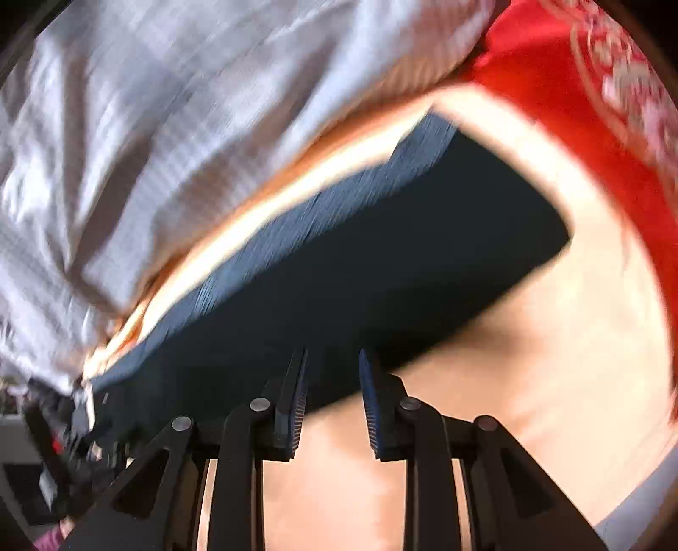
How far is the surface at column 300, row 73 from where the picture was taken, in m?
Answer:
0.165
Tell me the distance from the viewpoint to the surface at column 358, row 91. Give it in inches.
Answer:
7.3
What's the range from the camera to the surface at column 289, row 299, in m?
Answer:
0.197
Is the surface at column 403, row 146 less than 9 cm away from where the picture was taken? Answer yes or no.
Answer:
No
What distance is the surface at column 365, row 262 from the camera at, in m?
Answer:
0.172
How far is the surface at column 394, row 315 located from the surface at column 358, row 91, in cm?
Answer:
19.5
